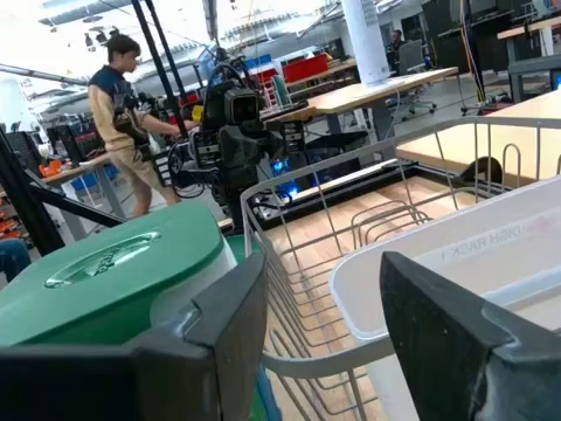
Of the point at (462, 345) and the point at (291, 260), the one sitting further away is the point at (291, 260).
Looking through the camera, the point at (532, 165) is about sixty-one centimetres away.
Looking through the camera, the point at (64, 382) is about three centimetres away.
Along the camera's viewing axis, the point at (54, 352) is three centimetres out.
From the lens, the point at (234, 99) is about sixty centimetres away.
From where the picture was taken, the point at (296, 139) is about sixty-six centimetres away.
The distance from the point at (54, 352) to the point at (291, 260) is fifty-five centimetres.
